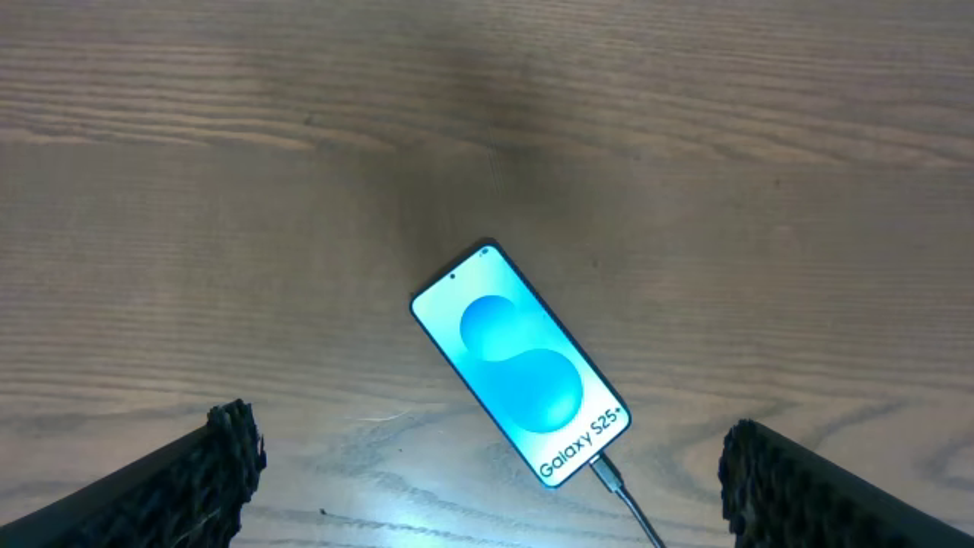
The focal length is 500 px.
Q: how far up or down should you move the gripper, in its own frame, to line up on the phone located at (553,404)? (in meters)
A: Down 0.150 meters
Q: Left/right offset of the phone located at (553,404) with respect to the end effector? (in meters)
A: Right 0.042 meters
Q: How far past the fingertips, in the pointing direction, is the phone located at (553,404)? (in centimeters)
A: 18.6 centimeters
